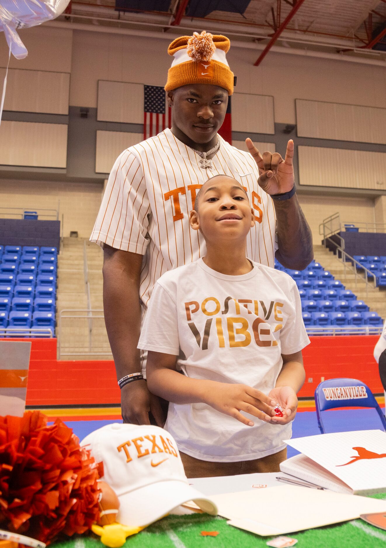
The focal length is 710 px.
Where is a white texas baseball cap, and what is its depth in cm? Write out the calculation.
Position in the image: (143, 471)
Edge pixels: (98, 429), (215, 514)
Apparent size = √((215 − 98)² + (514 − 429)²) = 145 px
Real size ≈ 26.4 cm
Depth = focal length × real size / apparent size = 710 × 26.4 / 145 = 129.3 cm
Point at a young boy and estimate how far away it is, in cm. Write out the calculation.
Position in the image: (226, 344)
Edge pixels: (219, 175), (232, 473)
Apparent size = √((232 − 219)² + (473 − 175)²) = 298 px
Real size ≈ 75.6 cm
Depth = focal length × real size / apparent size = 710 × 75.6 / 298 = 180.1 cm
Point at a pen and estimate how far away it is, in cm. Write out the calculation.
Position in the image: (299, 483)
Edge pixels: (276, 478), (323, 488)
Apparent size = √((323 − 276)² + (488 − 478)²) = 48 px
Real size ≈ 10.6 cm
Depth = focal length × real size / apparent size = 710 × 10.6 / 48 = 156.8 cm
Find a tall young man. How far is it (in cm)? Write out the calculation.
Position in the image: (170, 201)
Edge pixels: (123, 417), (227, 39)
Apparent size = √((227 − 123)² + (417 − 39)²) = 392 px
Real size ≈ 113.0 cm
Depth = focal length × real size / apparent size = 710 × 113.0 / 392 = 204.7 cm
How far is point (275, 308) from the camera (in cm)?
188.3
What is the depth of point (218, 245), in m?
1.91
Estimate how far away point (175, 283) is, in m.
1.86
